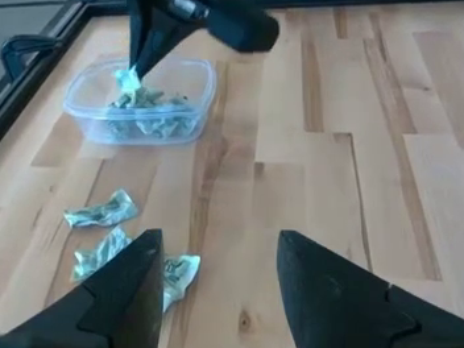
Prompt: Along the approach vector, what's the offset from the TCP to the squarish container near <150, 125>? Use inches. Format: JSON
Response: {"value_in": 11.9}

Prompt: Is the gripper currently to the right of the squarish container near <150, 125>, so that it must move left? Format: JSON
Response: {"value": true}

